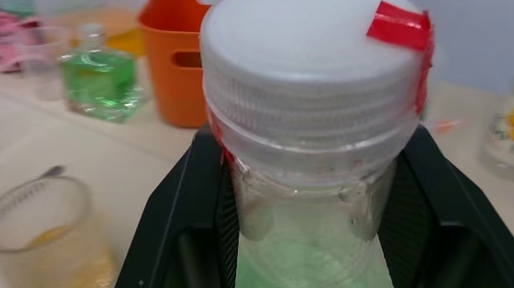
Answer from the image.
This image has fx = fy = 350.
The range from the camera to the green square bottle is 46cm.
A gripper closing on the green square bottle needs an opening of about 10cm.
